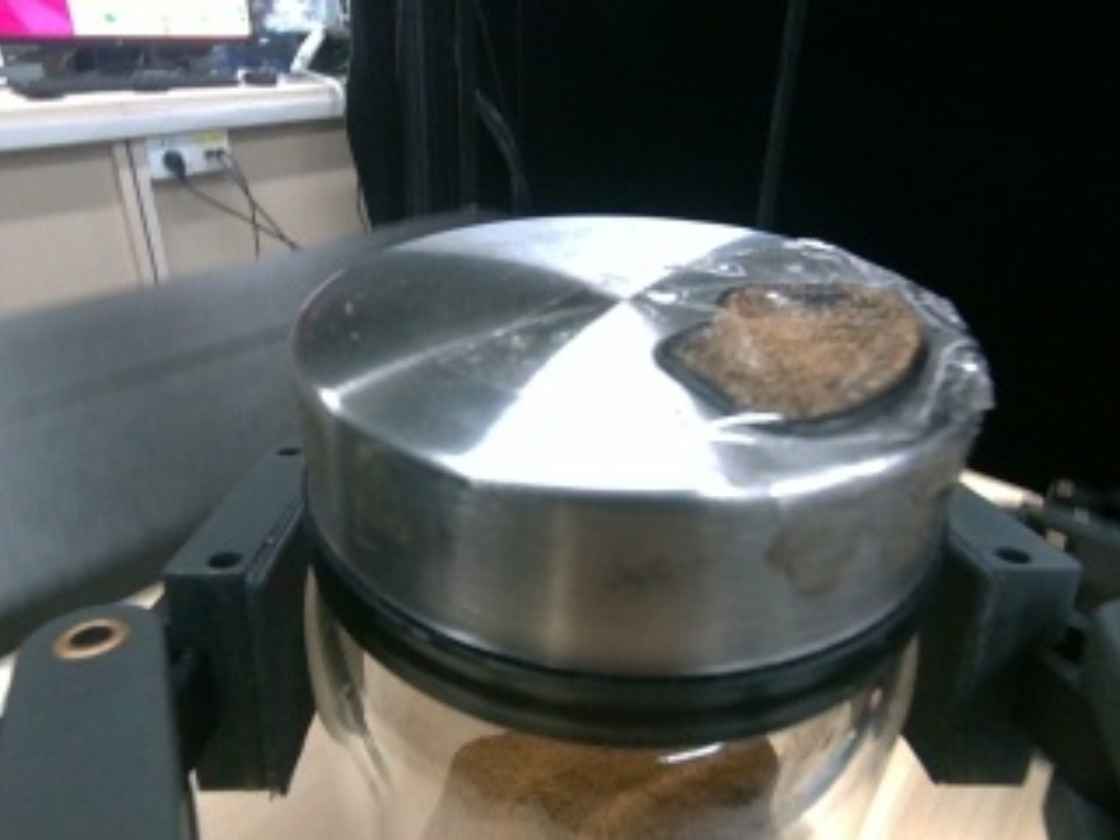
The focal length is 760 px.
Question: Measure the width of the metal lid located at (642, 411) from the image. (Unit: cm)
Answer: 5.6 cm

